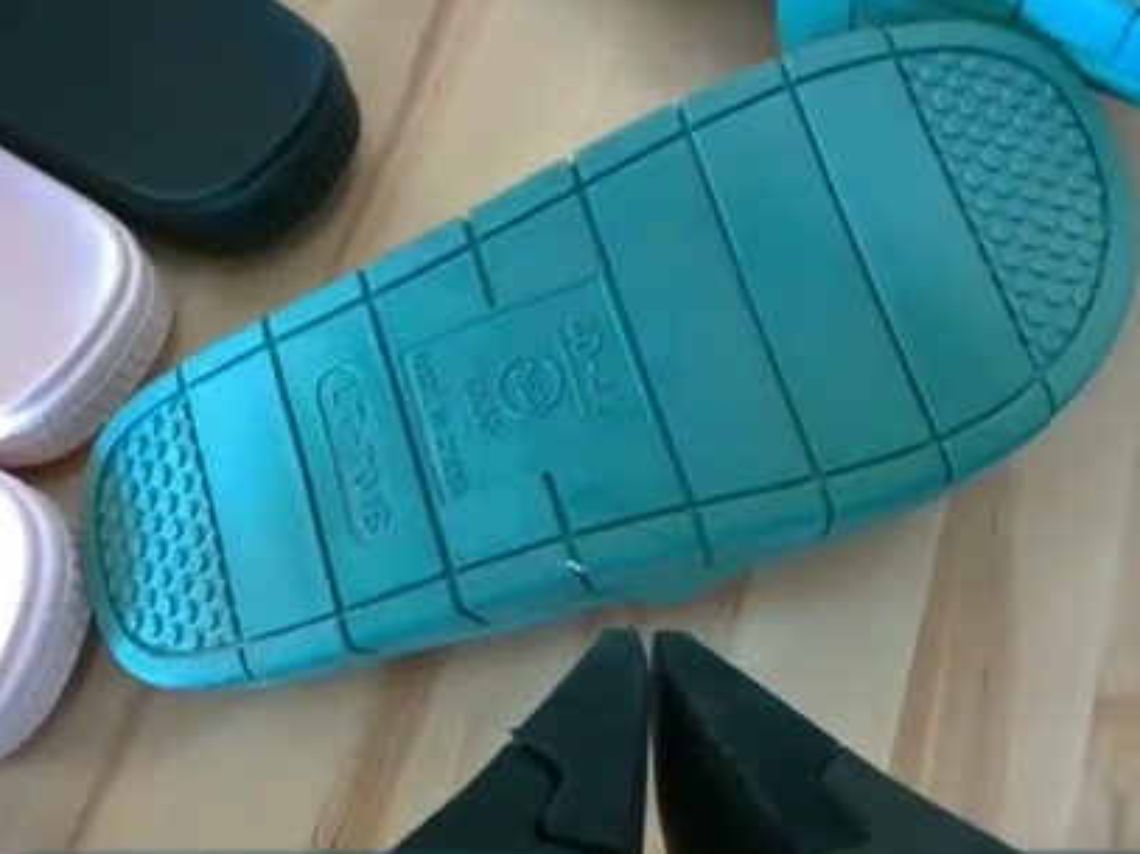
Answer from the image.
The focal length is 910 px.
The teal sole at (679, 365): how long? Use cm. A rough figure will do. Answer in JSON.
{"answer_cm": 24}
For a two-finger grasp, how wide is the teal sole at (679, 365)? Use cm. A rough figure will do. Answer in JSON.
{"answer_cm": 9}
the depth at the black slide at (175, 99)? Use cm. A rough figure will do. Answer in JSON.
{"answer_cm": 24}
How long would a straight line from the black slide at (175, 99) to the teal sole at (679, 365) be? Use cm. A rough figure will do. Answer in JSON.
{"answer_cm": 16}
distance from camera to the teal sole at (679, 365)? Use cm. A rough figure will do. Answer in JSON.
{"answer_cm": 18}
